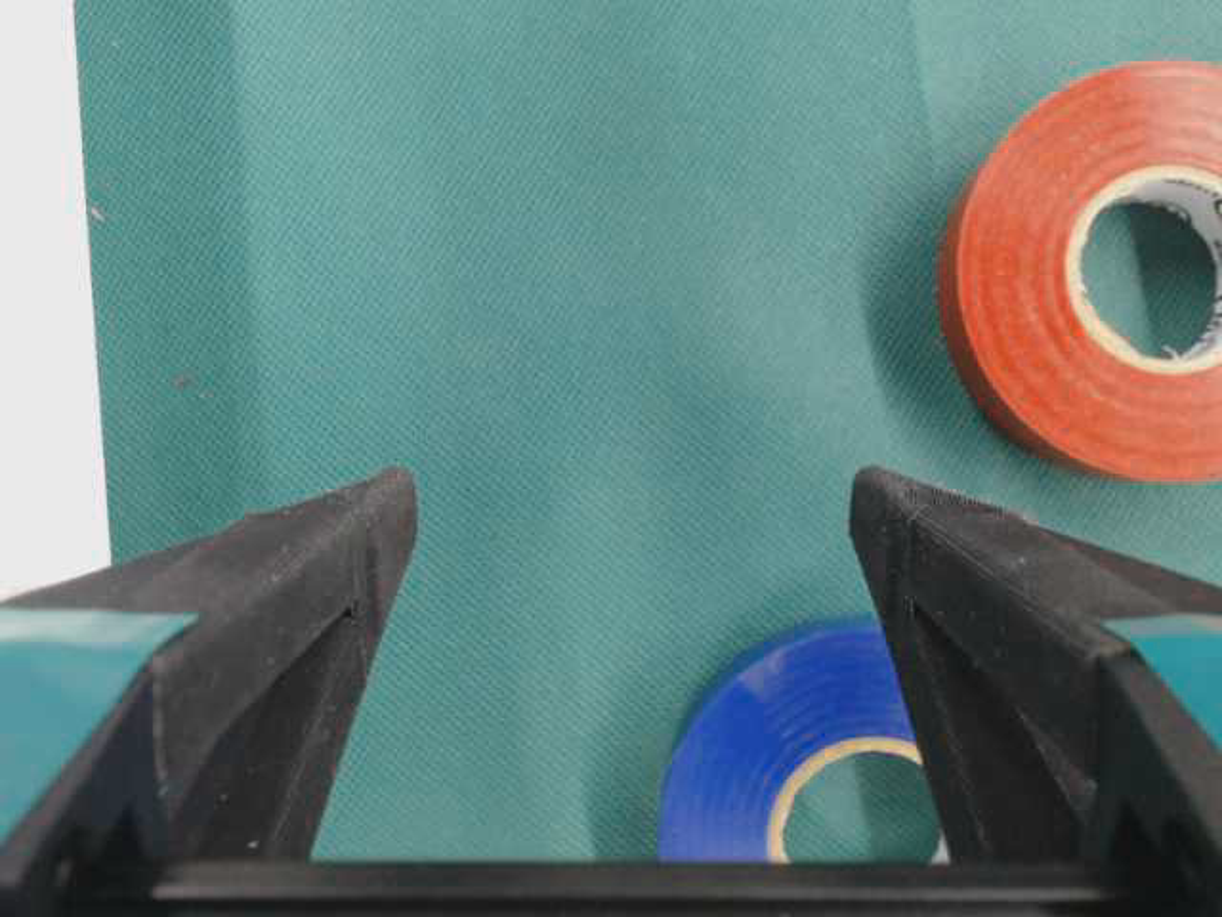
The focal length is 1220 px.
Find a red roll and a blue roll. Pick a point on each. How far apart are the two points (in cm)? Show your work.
Red roll: at (1131, 134), depth ≈ 21.0 cm
Blue roll: at (808, 702), depth ≈ 20.9 cm
Difference across the image ≈ 11.3 cm
Depth difference = 21.0 - 20.9 = 0.1 cm
Straight-line distance = √(difference across the image² + depth difference²) = √(11.3² + 0.1²) = 11.3 cm
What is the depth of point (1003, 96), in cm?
22.9
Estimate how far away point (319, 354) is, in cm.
23.2
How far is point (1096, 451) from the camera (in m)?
0.209
